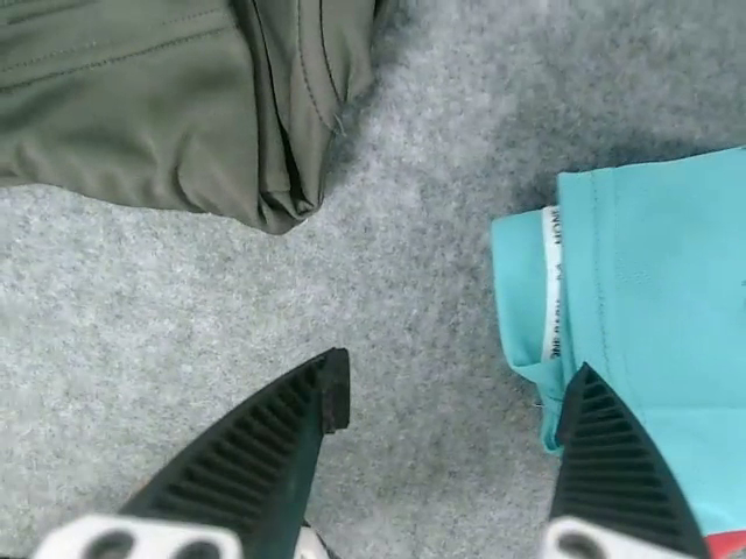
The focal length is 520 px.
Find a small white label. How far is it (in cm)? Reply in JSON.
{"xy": [550, 214], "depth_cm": 18.8}
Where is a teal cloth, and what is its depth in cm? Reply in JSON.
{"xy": [654, 285], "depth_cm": 17.6}
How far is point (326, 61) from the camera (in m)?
0.167
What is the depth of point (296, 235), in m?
0.226
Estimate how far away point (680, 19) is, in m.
0.196
